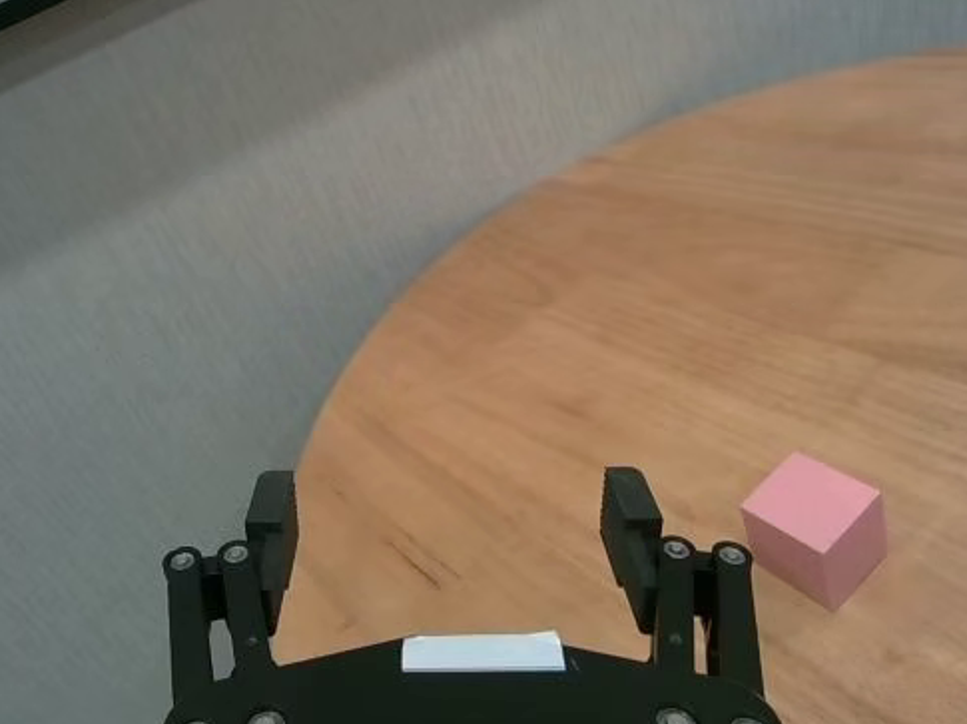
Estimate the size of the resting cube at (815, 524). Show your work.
Real span ~ 4.3 cm
Opposite edges: (757, 488), (877, 564)
Span in the image = sqrt((877 - 757)**2 + (564 - 488)**2) = 142 px
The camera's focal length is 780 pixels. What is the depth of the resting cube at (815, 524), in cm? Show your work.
Distance = focal length * real span / span in the image = 780 * 4.3 / 142 = 23.6 cm
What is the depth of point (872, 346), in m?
0.330
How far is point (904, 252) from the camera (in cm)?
36.8
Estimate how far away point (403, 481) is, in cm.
37.0
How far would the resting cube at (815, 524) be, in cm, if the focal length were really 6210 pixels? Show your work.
Distance = focal length * real span / span in the image = 6210 * 4.3 / 142 = 188.0 cm
